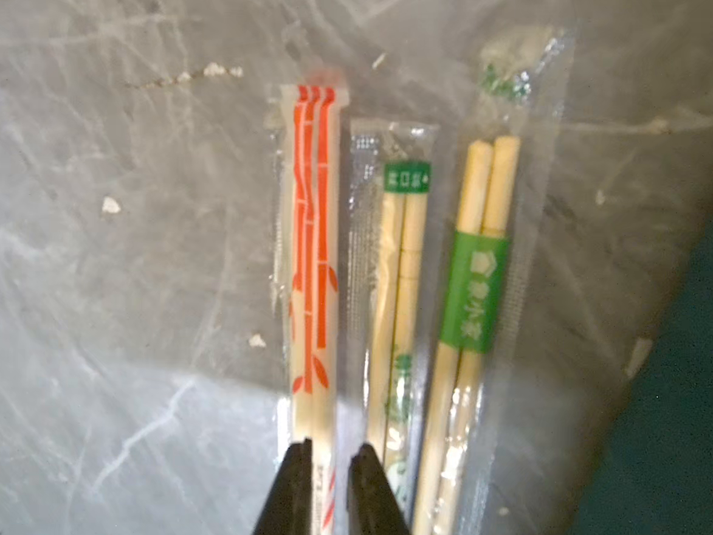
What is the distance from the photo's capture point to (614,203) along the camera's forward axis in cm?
9.9

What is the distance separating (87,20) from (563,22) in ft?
0.348

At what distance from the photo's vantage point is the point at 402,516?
2.97 inches

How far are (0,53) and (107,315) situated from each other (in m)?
0.065

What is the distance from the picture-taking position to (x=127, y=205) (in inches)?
3.84

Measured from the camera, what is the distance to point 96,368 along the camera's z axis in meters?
0.111

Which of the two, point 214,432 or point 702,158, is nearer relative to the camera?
point 702,158

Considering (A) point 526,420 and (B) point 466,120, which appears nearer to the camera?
(B) point 466,120

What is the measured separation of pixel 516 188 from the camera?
98mm

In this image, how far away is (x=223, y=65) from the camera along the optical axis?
8.9 centimetres

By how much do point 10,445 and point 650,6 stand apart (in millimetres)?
197

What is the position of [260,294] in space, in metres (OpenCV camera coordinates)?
(-0.025, 0.006, 0.105)

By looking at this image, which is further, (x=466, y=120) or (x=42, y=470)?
(x=42, y=470)

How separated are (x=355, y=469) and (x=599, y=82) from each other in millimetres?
94

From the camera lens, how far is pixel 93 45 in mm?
87

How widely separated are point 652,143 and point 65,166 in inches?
5.46

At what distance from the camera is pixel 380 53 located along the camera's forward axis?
89 mm

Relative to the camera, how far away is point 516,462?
11.9 centimetres

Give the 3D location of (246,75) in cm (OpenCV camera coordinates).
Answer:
(-2.6, -4.2, 8.9)

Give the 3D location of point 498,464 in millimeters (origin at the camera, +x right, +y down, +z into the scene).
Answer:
(38, 50, 120)
